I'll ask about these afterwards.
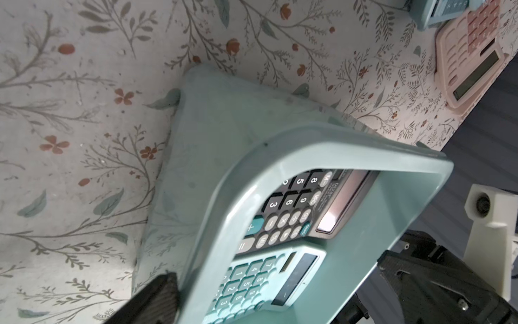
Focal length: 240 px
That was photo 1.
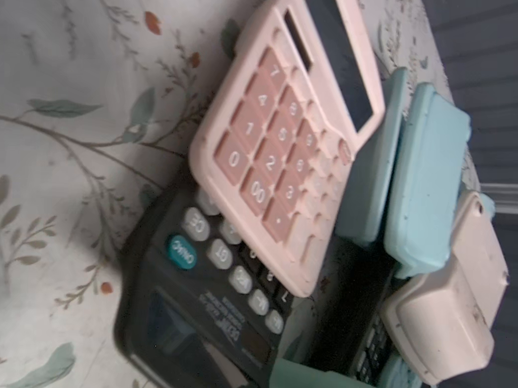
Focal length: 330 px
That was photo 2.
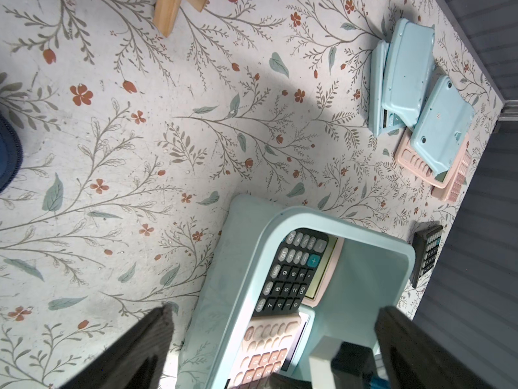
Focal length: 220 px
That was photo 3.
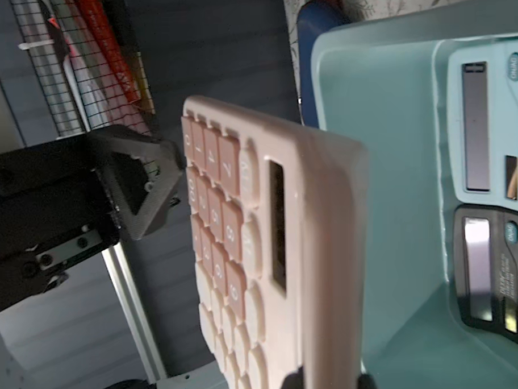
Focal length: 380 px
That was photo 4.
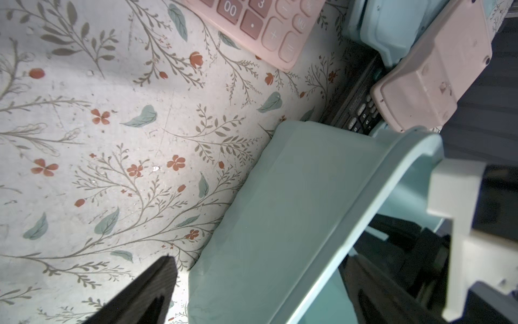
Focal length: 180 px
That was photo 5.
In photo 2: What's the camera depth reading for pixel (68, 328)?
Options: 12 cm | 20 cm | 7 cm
12 cm
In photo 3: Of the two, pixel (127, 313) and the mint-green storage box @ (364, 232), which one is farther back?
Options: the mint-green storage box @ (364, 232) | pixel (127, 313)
pixel (127, 313)
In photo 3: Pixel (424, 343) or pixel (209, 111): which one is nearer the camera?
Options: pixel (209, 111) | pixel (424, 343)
pixel (424, 343)
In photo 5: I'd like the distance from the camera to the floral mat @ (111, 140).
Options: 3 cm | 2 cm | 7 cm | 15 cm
15 cm
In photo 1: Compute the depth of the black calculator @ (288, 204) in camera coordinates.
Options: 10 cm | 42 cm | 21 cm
21 cm
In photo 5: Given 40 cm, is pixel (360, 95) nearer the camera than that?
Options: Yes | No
Yes
